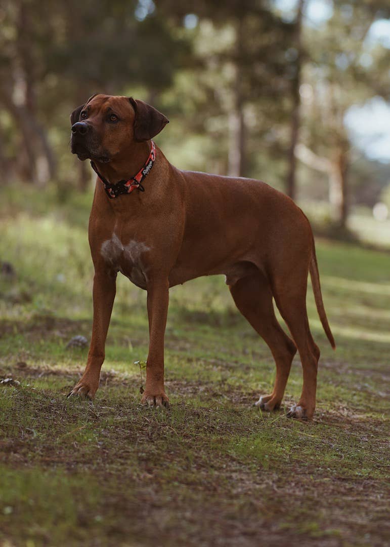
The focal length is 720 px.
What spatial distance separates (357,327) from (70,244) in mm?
5399

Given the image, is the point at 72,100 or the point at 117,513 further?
the point at 72,100

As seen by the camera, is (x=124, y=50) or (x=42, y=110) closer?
(x=124, y=50)

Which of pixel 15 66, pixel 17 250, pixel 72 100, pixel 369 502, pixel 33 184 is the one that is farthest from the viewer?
pixel 72 100

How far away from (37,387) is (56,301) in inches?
170

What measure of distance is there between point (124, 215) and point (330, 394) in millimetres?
2902

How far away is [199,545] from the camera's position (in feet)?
9.37

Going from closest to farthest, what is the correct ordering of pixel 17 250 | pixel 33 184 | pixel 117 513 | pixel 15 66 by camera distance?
pixel 117 513
pixel 17 250
pixel 33 184
pixel 15 66

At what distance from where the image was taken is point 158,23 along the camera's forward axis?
2556 cm

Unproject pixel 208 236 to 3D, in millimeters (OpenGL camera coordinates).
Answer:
(106, 286, -5629)

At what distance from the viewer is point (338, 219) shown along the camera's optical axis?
36812 mm

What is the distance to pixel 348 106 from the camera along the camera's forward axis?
40.5 m

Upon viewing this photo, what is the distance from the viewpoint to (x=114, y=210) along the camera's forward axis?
5.02 metres

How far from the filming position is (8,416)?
4398mm

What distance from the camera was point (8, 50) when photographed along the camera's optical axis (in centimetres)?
3053

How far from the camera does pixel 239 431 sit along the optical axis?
4.76 metres

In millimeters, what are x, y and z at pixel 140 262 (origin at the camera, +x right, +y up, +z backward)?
(-380, 76, -5020)

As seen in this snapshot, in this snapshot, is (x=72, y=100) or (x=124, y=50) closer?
(x=124, y=50)

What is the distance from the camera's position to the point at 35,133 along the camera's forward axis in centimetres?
2895

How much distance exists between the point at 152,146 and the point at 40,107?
33719mm

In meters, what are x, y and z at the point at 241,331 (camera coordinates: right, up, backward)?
(0.64, -0.80, -10.01)

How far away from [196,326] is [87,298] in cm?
165

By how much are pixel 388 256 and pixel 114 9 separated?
596 inches
